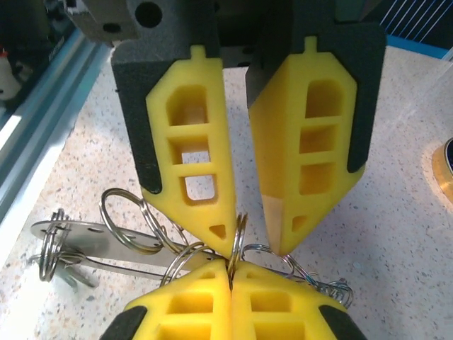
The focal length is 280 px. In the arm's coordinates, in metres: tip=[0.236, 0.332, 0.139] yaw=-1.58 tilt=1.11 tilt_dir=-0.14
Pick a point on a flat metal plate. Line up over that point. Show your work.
Flat metal plate: at (84, 236)
Spot straight below the gripper: (185, 328)
Gap right in the picture ≈ -0.062 m
Gap up in the picture ≈ 0.027 m
Picture right, in the arm's axes = (cos(yaw), sin(yaw)) = (cos(-1.58), sin(-1.58)) = (-0.009, -1.000)
Picture up, in the arm's axes = (-sin(yaw), cos(yaw)) = (1.000, -0.009)
Move = gap right * picture right + gap up * picture up = -0.062 * (-0.009, -1.000) + 0.027 * (1.000, -0.009) = (0.028, 0.062) m
Target = tip + move = (0.236, 0.332) + (0.028, 0.062) = (0.264, 0.394) m
Length of the move = sqrt(0.028^2 + 0.062^2) = 0.068 m
Lined up to begin with (within 0.02 m)? 0.068 >= 0.02, so no
